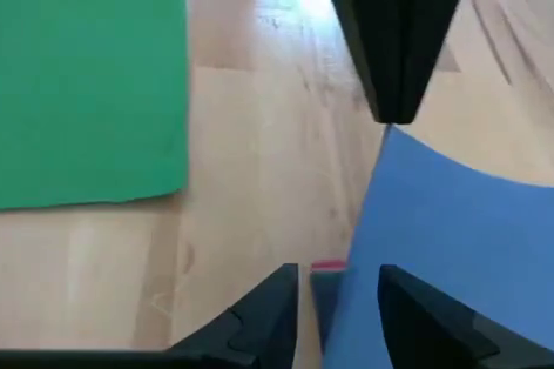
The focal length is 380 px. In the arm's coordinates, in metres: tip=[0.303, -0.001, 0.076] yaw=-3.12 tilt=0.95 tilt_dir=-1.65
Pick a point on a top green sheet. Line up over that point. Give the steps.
Top green sheet: at (59, 86)
Where the gripper would land: (305, 355)
Offset right in the picture ≈ -0.156 m
Offset up in the picture ≈ 0.150 m
Picture right, in the arm's axes = (cos(yaw), sin(yaw)) = (cos(-3.12), sin(-3.12)) = (-1.000, -0.022)
Picture up, in the arm's axes = (-sin(yaw), cos(yaw)) = (0.022, -1.000)
Move = offset right * picture right + offset up * picture up = -0.156 * (-1.000, -0.022) + 0.150 * (0.022, -1.000) = (0.159, -0.147) m
Target = tip + move = (0.303, -0.001) + (0.159, -0.147) = (0.462, -0.148) m
Length of the move = sqrt(0.159^2 + (-0.147)^2) = 0.217 m
Already lined up (within 0.02 m)? 0.217 >= 0.02, so no
